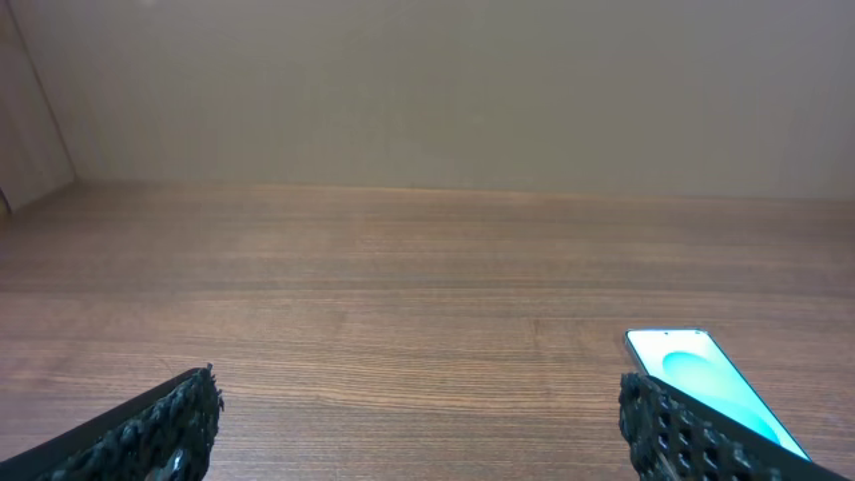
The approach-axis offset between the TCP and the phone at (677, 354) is 19.2 cm.
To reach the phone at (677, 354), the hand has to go right.
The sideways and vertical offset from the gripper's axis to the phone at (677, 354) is 19.5 cm to the right and 15.5 cm down.
